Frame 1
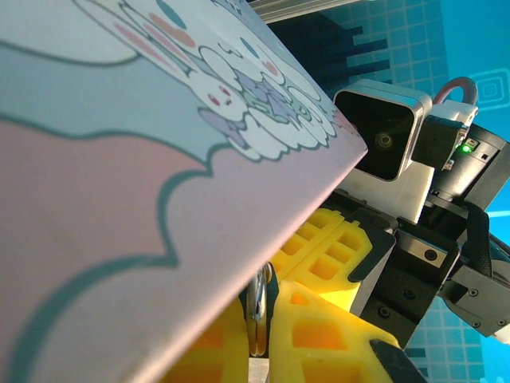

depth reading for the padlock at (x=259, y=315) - 73 mm
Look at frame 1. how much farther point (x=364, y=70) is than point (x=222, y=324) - 588 mm
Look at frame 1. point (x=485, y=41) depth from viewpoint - 603 mm
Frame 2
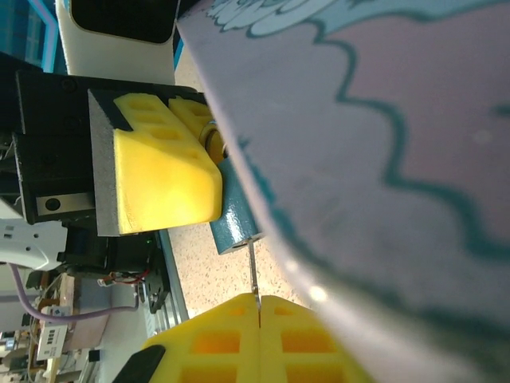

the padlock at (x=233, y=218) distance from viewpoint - 93 mm
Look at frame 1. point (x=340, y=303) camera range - 121 mm
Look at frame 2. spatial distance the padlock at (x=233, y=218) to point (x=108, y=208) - 49 mm
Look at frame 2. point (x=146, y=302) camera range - 532 mm
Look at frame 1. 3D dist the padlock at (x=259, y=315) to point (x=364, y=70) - 693 mm
